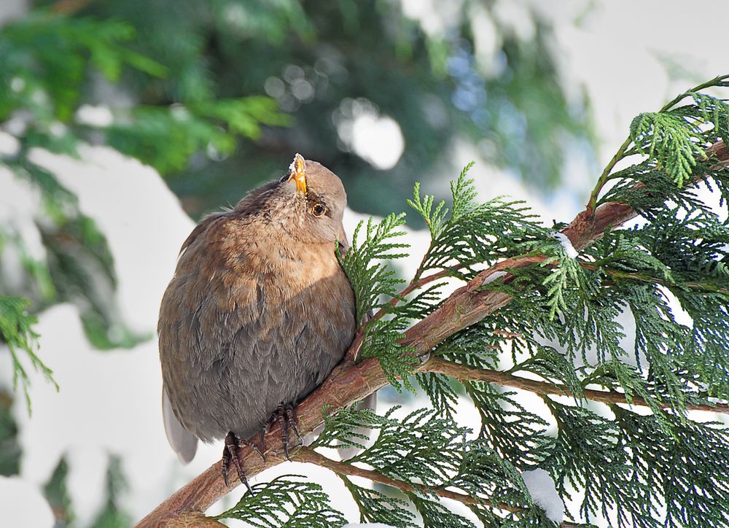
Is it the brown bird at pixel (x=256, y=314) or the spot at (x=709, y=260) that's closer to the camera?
The spot at (x=709, y=260).
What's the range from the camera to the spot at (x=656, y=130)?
Approximately 45.6 centimeters.
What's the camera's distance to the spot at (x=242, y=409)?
Approximately 59.6 centimeters.
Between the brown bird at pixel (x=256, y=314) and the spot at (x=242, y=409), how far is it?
Approximately 6.1 centimeters.
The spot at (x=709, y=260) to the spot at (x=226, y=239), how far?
Approximately 25.6 centimeters.
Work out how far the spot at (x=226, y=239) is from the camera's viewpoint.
Approximately 59.5 centimeters.
